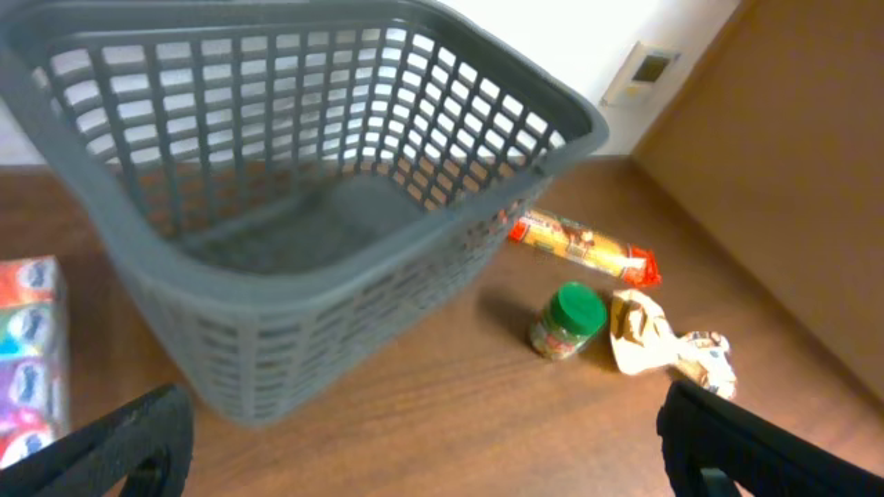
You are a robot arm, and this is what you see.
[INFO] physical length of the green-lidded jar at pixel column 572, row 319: 10.1 centimeters
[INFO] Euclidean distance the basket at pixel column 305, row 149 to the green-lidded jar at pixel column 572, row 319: 38.4 centimeters
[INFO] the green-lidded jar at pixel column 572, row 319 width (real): 6.2 centimeters
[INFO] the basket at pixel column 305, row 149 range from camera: 55.8 centimeters
